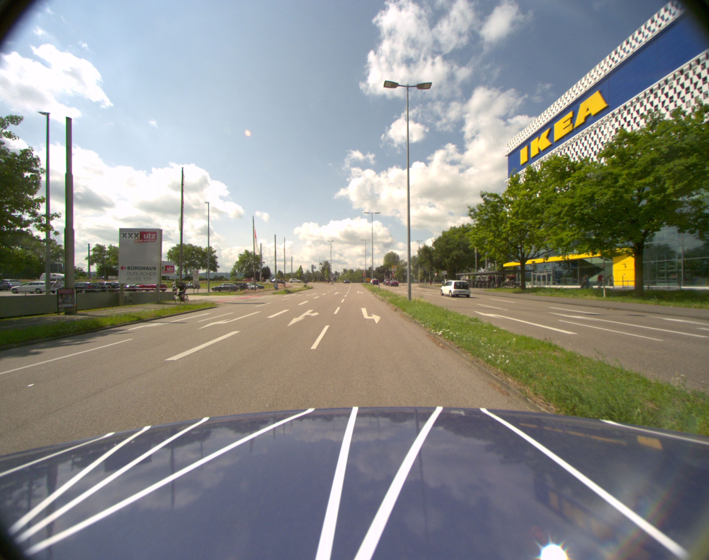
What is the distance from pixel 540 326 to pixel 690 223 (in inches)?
713

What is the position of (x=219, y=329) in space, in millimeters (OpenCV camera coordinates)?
(-5169, 1748, 9414)

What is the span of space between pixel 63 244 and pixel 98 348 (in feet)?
30.2

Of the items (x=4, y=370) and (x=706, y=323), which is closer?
(x=4, y=370)

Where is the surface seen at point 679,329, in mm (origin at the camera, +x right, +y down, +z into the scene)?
(11073, 1584, 8527)

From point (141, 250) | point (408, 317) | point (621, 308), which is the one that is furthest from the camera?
point (141, 250)

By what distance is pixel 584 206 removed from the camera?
53.7 ft

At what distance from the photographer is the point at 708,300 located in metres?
15.5

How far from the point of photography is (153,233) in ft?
61.3

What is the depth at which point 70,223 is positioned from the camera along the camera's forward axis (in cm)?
1227

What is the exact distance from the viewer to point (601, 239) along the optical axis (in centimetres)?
1792

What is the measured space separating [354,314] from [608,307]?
1516 centimetres

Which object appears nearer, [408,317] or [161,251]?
[408,317]

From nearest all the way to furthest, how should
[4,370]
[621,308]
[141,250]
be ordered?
[4,370]
[621,308]
[141,250]

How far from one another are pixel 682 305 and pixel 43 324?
103 ft

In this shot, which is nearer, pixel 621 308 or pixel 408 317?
pixel 408 317

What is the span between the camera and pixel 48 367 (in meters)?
5.53

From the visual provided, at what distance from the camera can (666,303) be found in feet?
49.4

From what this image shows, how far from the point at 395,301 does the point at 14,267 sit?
56.9 ft

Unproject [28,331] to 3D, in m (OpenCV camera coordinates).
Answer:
(-11.82, 1.75, 8.98)

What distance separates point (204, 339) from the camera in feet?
25.6

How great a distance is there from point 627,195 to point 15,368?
25.4 m

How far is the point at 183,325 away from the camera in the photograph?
416 inches
